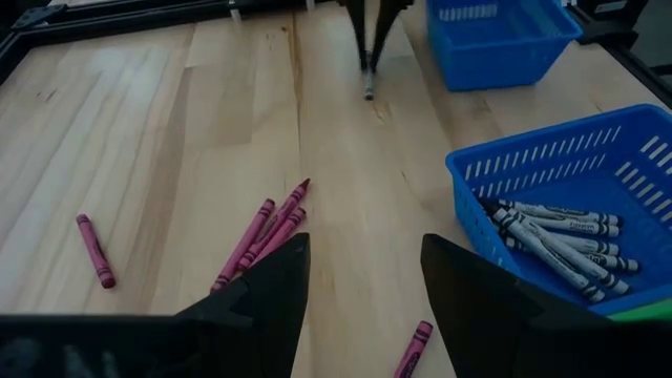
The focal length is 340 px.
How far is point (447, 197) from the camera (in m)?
0.267
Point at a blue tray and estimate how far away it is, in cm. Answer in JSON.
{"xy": [591, 163], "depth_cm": 25.4}
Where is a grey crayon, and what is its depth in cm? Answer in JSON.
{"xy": [540, 210], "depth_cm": 23.8}
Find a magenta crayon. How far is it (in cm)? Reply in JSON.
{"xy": [103, 272], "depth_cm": 25.1}
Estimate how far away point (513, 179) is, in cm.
24.6
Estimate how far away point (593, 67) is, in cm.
34.4
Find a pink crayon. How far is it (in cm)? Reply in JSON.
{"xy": [297, 194], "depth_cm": 27.6}
